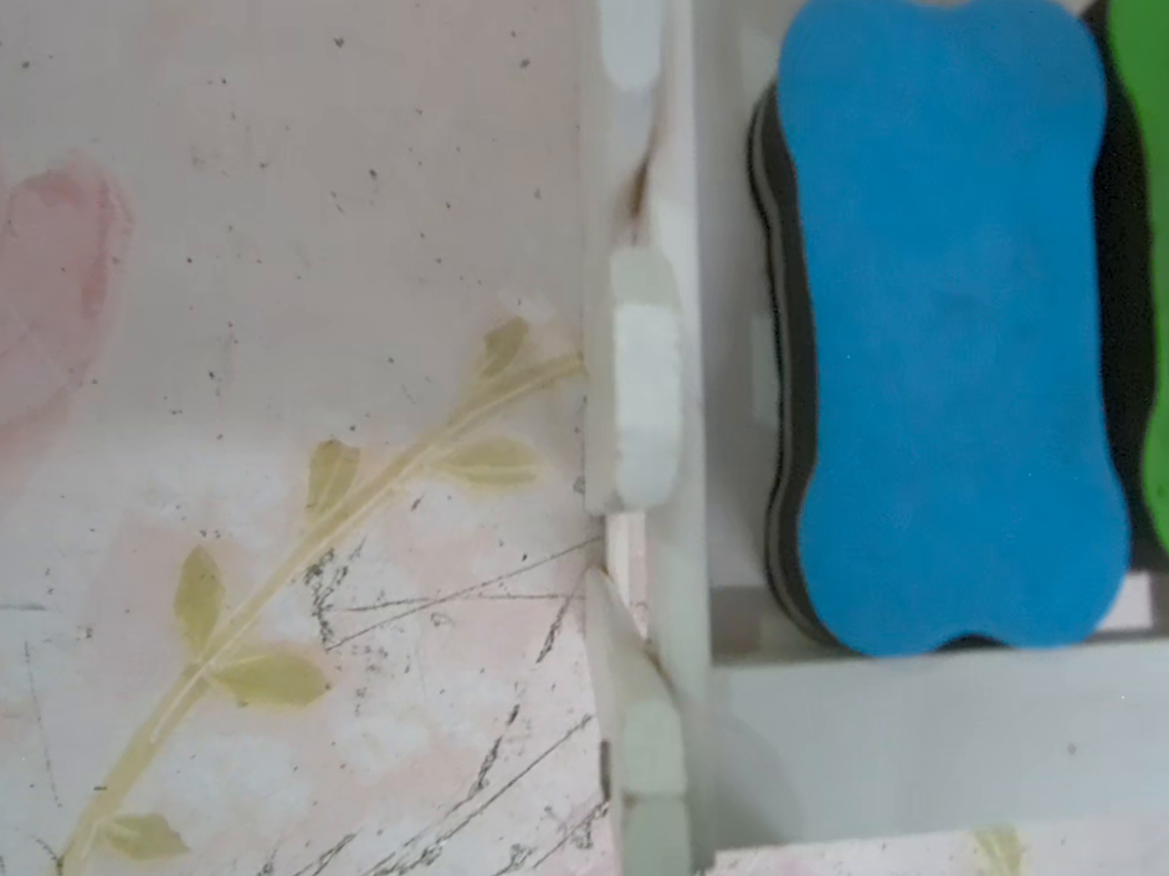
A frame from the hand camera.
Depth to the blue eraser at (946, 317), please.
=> about 9.3 centimeters
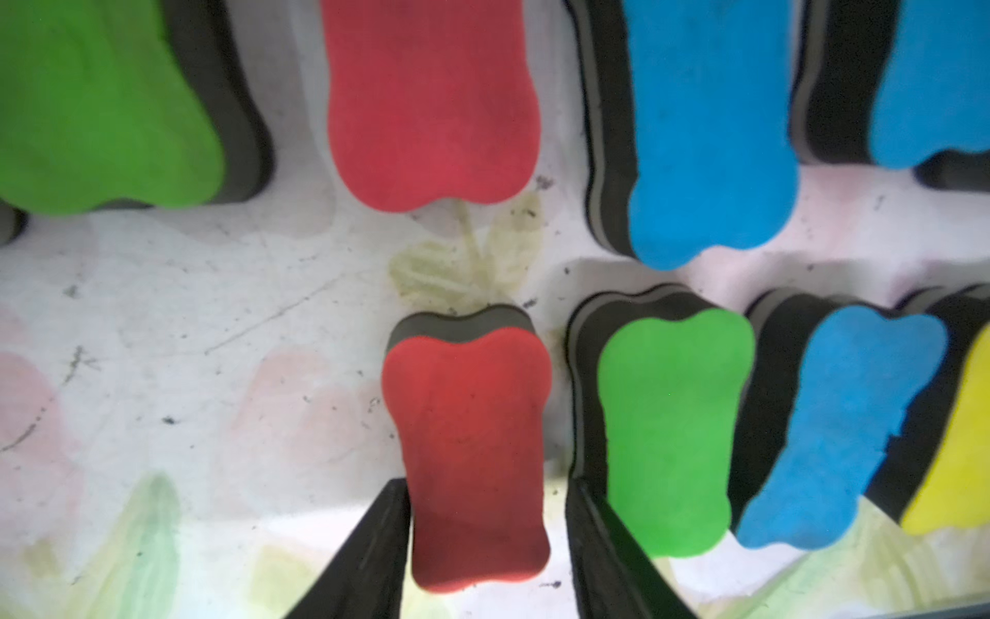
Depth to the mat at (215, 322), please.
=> about 8.6 centimeters
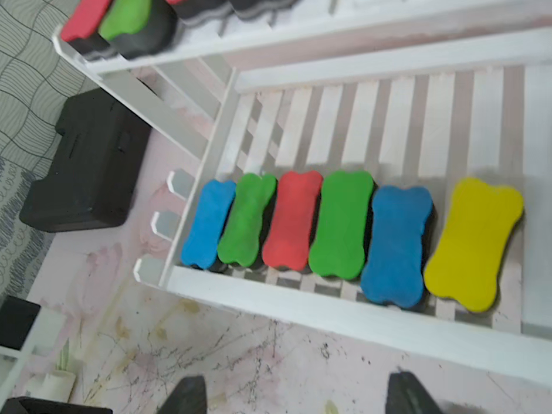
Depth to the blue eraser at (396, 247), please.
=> about 24.2 centimeters
